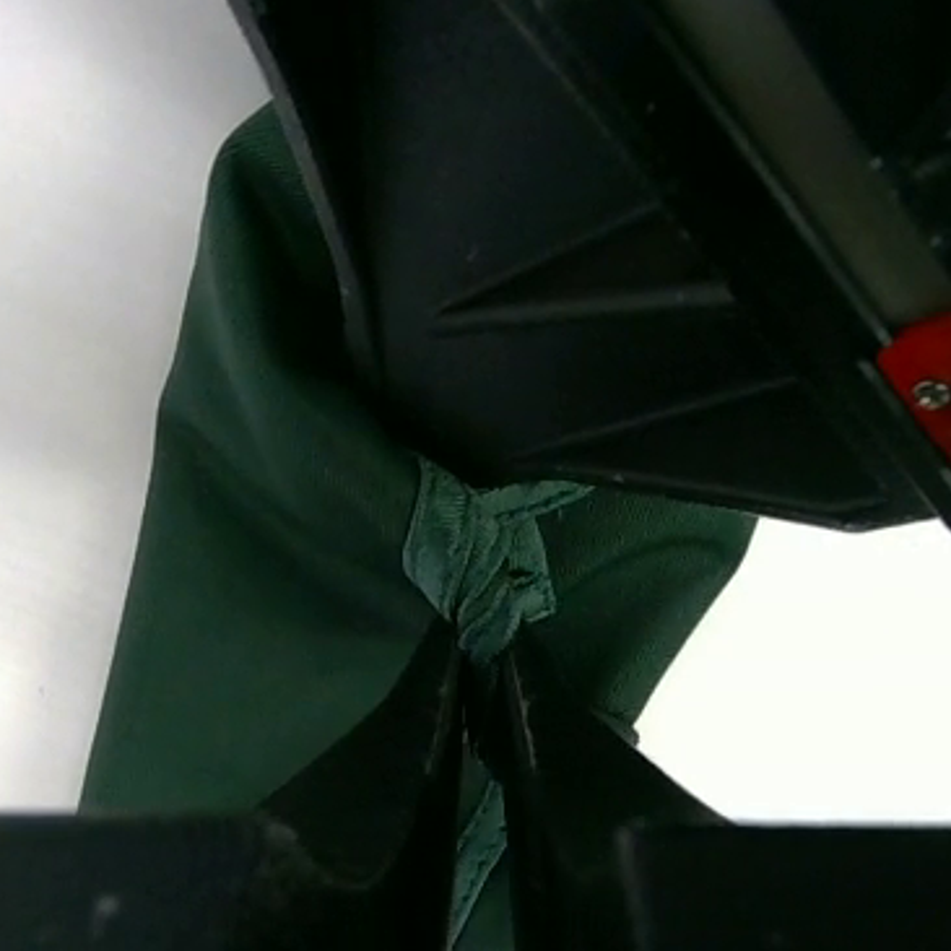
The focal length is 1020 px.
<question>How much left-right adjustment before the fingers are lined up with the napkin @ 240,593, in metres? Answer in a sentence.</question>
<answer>Seen from the wrist camera, the napkin @ 240,593 is offset from the fingertips by 0.036 m to the left.</answer>
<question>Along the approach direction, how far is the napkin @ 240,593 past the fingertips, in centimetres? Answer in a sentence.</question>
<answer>Ignoring sideways offset, the napkin @ 240,593 is ahead of the fingertips along the gripper's pointing direction by 0.8 cm.</answer>
